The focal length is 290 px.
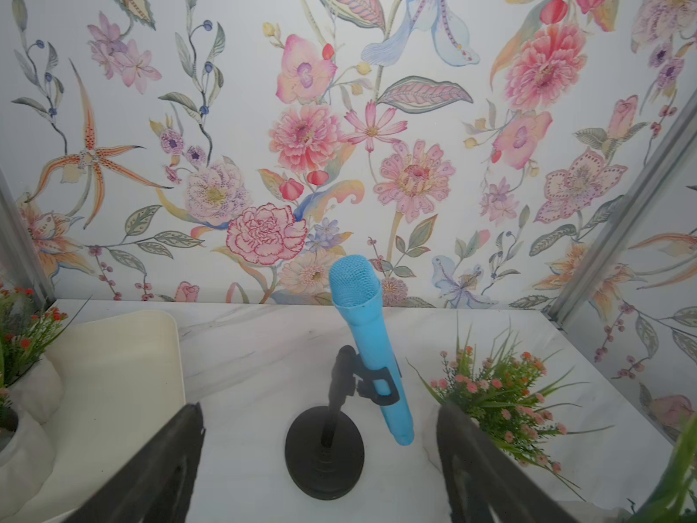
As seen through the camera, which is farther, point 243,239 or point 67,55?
point 243,239

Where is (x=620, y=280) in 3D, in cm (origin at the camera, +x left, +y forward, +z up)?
(-59.0, 70.4, -3.8)

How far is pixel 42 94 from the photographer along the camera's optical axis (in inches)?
14.92

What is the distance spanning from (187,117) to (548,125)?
2.058ft

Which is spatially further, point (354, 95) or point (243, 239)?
point (243, 239)

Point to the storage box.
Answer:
[118, 362]

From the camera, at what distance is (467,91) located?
0.504m

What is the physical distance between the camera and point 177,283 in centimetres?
58.2

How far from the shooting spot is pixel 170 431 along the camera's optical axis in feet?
0.249

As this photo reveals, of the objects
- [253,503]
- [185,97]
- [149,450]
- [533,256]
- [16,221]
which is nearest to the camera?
[149,450]

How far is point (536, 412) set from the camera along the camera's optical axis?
1.133 feet

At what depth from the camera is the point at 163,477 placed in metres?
0.069

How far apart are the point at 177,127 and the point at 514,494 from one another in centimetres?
54.2

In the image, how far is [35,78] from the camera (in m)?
0.367

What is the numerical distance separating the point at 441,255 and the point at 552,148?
0.272 meters

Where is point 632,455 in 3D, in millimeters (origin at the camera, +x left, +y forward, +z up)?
(-449, 520, -288)

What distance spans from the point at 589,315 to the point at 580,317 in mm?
21

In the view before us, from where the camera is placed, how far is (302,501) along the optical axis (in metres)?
0.368
